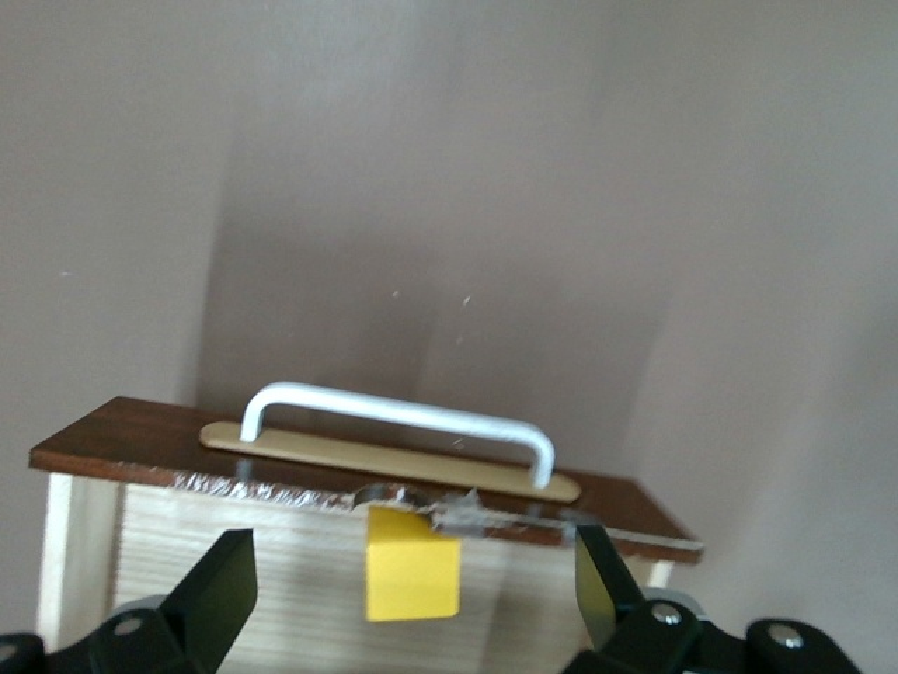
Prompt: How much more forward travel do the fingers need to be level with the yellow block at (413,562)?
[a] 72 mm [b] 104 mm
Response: [b] 104 mm

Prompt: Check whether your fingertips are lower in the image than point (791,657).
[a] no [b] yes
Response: [a] no

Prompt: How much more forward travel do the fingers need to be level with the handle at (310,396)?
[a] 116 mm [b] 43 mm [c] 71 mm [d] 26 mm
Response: [a] 116 mm

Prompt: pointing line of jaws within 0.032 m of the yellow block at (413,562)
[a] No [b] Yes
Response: [a] No

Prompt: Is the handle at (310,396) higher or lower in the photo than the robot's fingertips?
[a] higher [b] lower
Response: [a] higher

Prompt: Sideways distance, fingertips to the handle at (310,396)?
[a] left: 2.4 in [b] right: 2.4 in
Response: [a] left: 2.4 in

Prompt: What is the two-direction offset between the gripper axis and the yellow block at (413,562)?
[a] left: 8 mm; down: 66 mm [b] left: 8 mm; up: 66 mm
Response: [a] left: 8 mm; down: 66 mm

